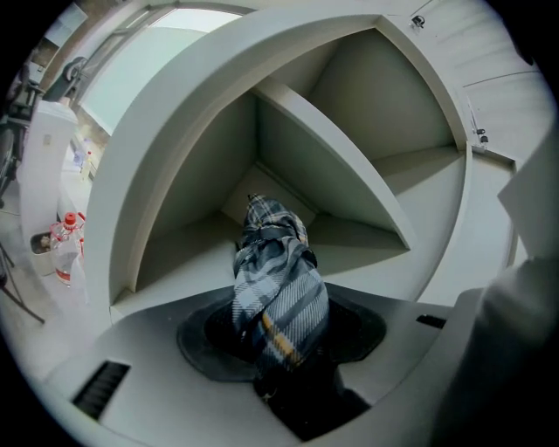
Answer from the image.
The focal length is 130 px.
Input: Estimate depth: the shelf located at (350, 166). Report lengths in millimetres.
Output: 104mm
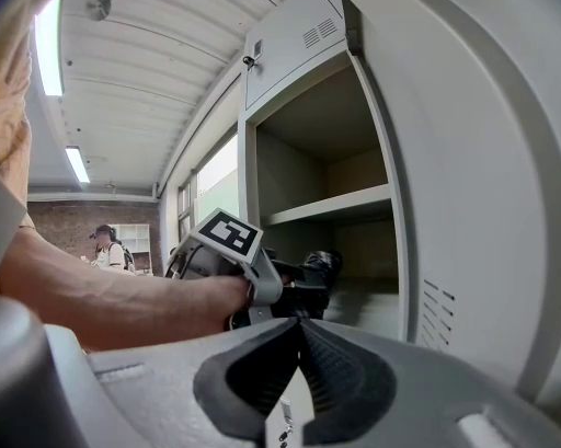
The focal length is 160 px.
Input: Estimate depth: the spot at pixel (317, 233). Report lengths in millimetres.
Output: 511mm
